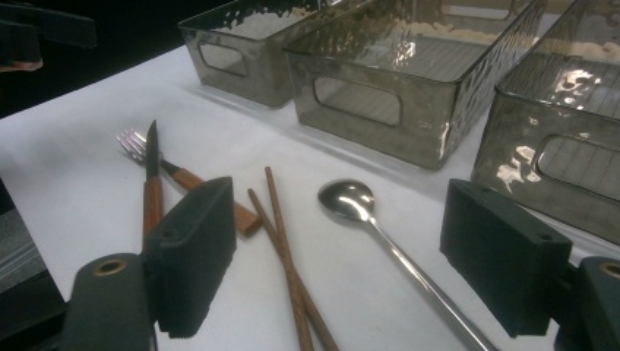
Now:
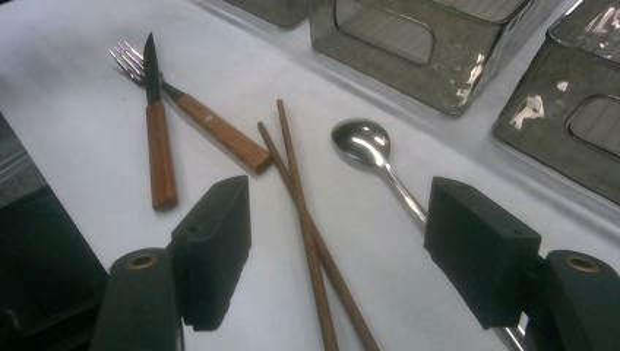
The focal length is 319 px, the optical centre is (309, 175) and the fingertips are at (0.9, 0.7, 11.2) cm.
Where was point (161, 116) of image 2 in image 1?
[157, 189]
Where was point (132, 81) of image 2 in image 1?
[134, 161]
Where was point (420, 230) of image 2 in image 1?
[409, 281]
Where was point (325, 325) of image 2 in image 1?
out of view
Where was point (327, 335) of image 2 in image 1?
out of view
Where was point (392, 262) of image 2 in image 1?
[384, 317]
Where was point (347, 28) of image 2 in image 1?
[329, 103]
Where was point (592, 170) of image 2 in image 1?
[575, 208]
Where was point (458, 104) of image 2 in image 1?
[436, 159]
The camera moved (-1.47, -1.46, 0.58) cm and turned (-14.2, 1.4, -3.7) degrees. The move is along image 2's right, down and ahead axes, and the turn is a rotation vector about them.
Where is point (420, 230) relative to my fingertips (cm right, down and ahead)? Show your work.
Same point in image 1: (409, 281)
Lens distortion: small
With the camera's turn undone = (409, 281) rotated by (14.2, -1.4, 3.7) degrees = (392, 203)
Parallax in x = 392 - 420 = -28 px
Pixels from centre = 392 - 309 = 83 px
Depth = (focal length * move right - pixels from centre * move ahead) / parallax = (319 * (-1.47) - 83 * 0.58) / (-28) = (-468.93 - 48.14) / (-28) = -517.07 / (-28) = 18.5 cm
Right of the camera = (x - centre x) * depth / focal length = (420 - 309) * 18.5 / 319 = 6.4 cm
Down from the camera = (y - centre y) * depth / focal length = (230 - 175) * 18.5 / 319 = 3.2 cm
From the fingertips = (right, down, depth) - fingertips = (6.4, 3.2, 18.5) - (0.9, 0.7, 11.2) = (5.5, 2.5, 7.3) cm
Would closing now pinch that exact spot? no
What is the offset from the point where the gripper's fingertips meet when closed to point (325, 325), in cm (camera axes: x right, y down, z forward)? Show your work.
Same point in image 1: out of view, so can't triangulate
Depth: about 16.3 cm
Right of the camera = (x - centre x) * depth / focal length = (325 - 309) * 16.3 / 319 = 0.8 cm
Down from the camera = (y - centre y) * depth / focal length = (325 - 175) * 16.3 / 319 = 7.7 cm
From the fingertips = (right, down, depth) - fingertips = (0.8, 7.7, 16.3) - (0.9, 0.7, 11.2) = (-0.1, 7.0, 5.1) cm
Would closing now pinch that exact spot? no
